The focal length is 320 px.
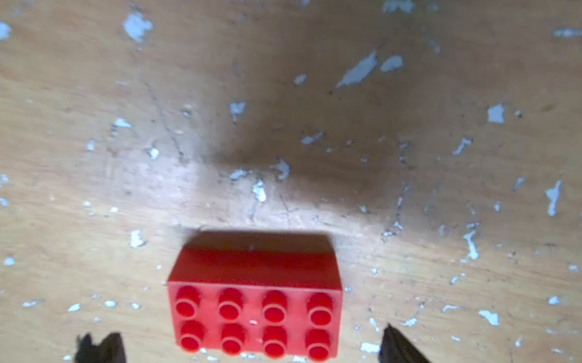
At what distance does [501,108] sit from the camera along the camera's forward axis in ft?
0.371

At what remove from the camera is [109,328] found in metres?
0.151

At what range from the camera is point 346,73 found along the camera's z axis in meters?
0.107

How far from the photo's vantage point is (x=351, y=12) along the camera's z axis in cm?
9.9

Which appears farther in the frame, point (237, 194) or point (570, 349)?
point (570, 349)

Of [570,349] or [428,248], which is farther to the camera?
[570,349]

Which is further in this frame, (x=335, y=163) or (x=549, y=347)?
(x=549, y=347)

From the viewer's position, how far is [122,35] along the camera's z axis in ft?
0.324

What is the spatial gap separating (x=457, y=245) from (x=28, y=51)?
170 mm

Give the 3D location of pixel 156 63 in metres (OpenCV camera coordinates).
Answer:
(-0.046, -0.037, 0.103)

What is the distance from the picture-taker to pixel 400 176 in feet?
0.399

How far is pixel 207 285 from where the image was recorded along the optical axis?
0.380 ft

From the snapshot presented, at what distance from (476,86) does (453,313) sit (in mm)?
87

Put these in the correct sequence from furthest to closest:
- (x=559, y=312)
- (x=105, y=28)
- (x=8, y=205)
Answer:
(x=559, y=312)
(x=8, y=205)
(x=105, y=28)

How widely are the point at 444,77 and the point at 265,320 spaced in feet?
0.314

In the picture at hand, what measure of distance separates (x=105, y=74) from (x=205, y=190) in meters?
0.053

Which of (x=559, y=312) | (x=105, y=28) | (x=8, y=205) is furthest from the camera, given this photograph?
(x=559, y=312)

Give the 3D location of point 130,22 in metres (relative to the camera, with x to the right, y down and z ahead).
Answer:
(-0.053, -0.049, 0.097)

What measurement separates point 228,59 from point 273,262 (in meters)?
0.073

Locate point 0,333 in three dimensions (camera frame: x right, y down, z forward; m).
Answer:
(-0.153, 0.075, 0.153)

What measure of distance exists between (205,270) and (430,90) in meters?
0.097

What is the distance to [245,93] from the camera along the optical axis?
0.353 ft

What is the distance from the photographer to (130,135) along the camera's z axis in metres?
0.112
